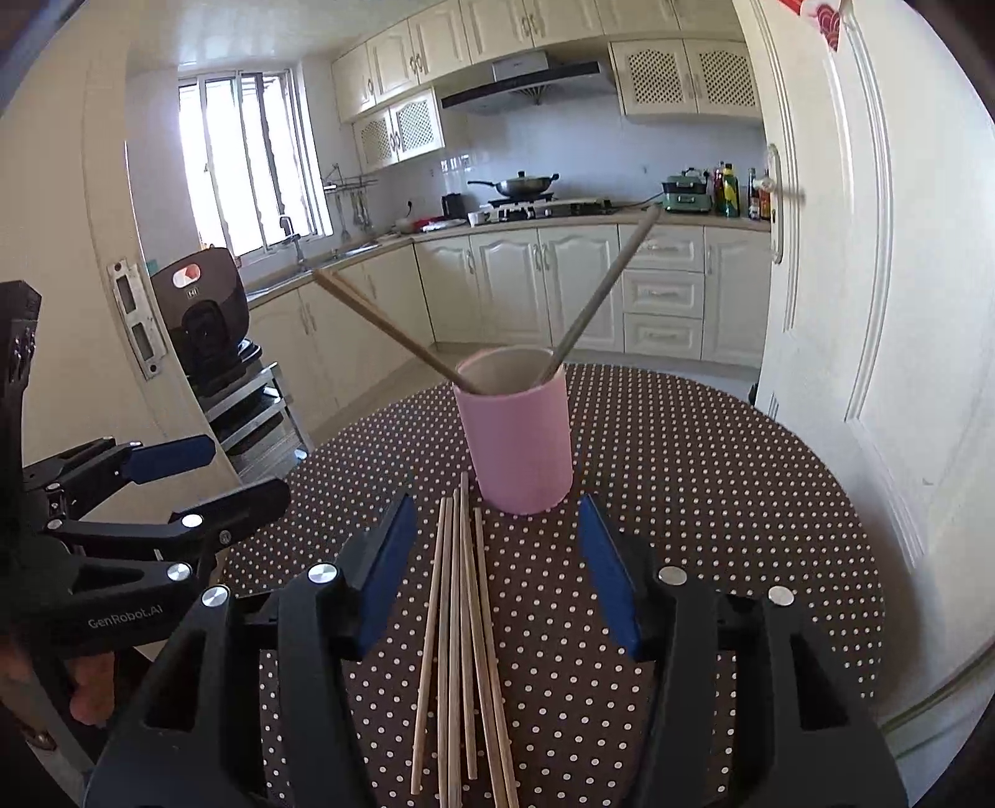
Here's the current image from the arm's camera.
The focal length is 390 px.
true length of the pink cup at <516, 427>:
13 centimetres.
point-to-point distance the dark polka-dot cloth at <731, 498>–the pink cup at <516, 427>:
18 centimetres.
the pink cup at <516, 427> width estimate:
7 centimetres.
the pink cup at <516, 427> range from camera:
24 centimetres.
